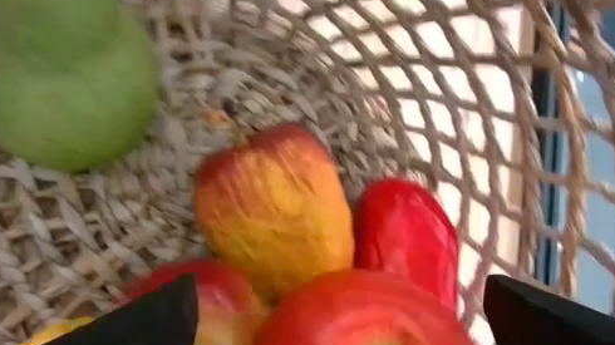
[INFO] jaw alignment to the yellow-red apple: Left 1 inch and up 0 inches
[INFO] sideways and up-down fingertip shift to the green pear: Left 4 inches and up 2 inches
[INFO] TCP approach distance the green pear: 3 inches
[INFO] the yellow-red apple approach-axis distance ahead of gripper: 3 inches
